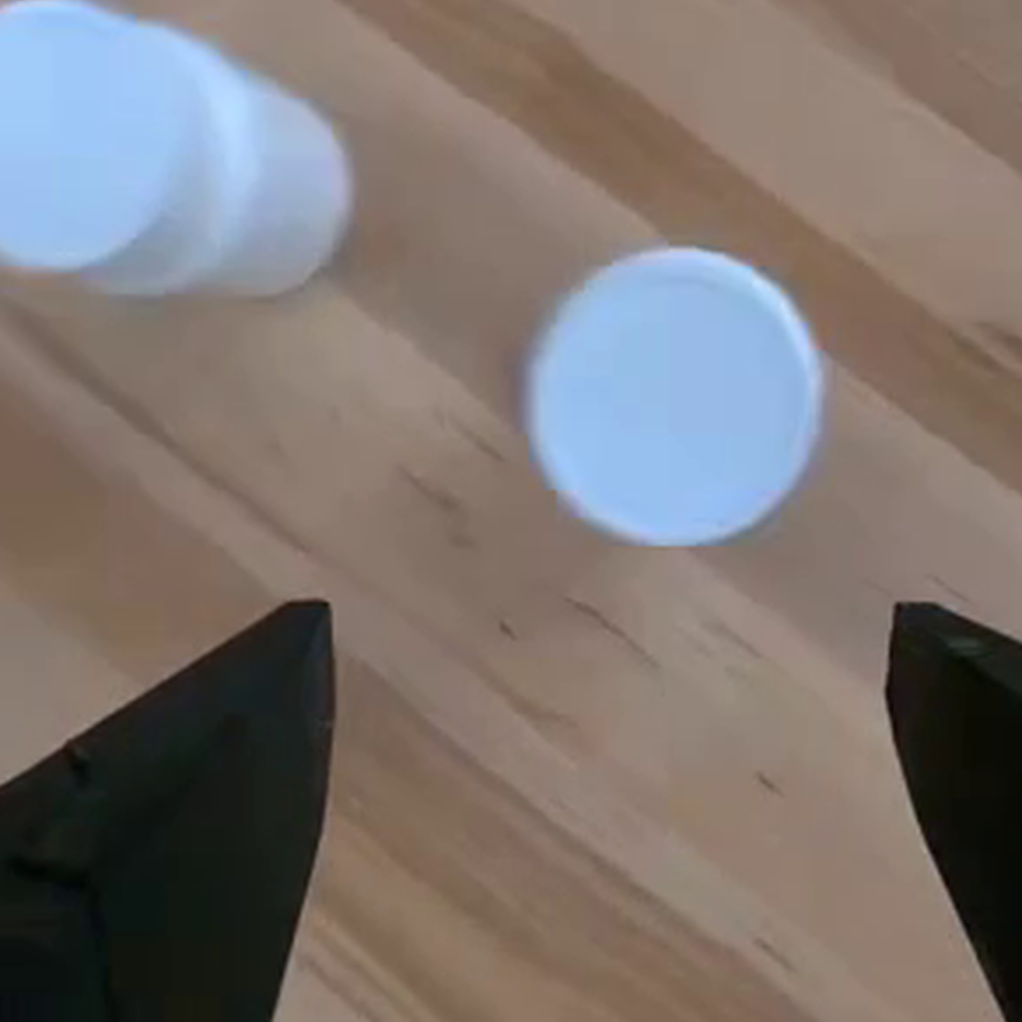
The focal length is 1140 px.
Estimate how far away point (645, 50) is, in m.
0.201
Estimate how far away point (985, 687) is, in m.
0.088
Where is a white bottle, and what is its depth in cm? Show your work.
Location: (131, 169)
Opposite edges: (105, 287), (169, 29)
Size in the image = √((169 − 105)² + (287 − 29)²) = 266 px
Physical size ≈ 3.6 cm
Distance = focal length × physical size / size in the image = 1140 × 3.6 / 266 = 15.4 cm
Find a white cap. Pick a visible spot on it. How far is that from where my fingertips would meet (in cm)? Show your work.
Where the fingertips would meet: pixel (629, 642), depth ≈ 10.9 cm
White cap: pixel (677, 383), depth ≈ 13.8 cm
Forward = object depth − fingertip depth = 13.8 − 10.9 = 2.9 cm
Right of the fingertips ≈ 0.9 cm
Down from the fingertips ≈ -2.6 cm
Straight-line distance = √(forward² + right² + down²) = √(2.9² + 0.9² + (-2.6)²) = 4.0 cm
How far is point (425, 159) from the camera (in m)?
0.210
